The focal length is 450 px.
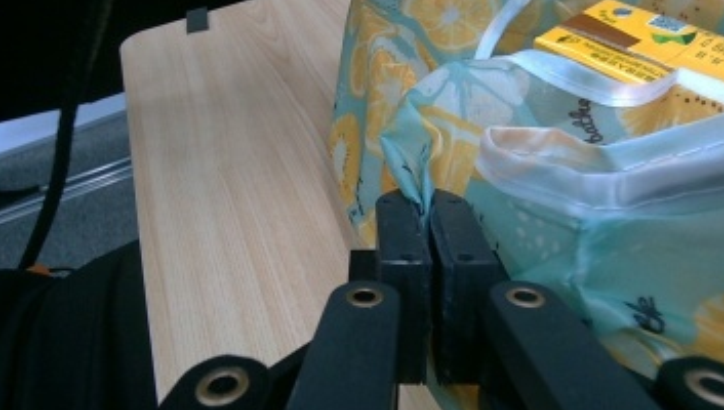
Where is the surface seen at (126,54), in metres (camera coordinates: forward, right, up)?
(0.399, -0.209, 0.134)

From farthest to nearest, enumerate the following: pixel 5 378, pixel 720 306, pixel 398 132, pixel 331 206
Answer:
pixel 5 378, pixel 331 206, pixel 398 132, pixel 720 306

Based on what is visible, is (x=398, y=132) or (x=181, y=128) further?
(x=181, y=128)

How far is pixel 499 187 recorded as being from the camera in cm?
9.5

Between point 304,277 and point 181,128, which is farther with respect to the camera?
point 181,128

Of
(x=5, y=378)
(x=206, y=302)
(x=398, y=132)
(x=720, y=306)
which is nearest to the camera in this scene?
(x=720, y=306)

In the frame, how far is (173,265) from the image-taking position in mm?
235

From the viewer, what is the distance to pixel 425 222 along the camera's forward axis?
9.7cm

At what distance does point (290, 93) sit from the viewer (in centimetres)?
32.7

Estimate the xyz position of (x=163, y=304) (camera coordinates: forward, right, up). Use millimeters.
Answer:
(220, -96, -48)

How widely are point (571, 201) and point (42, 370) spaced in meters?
0.339

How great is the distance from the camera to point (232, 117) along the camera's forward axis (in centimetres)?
31.5

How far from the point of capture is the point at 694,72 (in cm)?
10.0

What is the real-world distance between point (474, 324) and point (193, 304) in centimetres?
17.3

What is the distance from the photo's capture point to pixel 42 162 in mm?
1350

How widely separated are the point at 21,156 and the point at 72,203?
33.5 centimetres

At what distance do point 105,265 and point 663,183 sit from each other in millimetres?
376

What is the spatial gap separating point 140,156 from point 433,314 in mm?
275

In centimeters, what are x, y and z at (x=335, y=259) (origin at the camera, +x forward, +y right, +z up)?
(22.2, -1.3, -2.7)

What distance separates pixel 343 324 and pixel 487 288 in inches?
1.09

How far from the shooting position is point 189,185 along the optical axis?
0.899 feet

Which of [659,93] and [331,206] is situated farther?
[331,206]

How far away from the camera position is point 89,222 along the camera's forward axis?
1172 millimetres
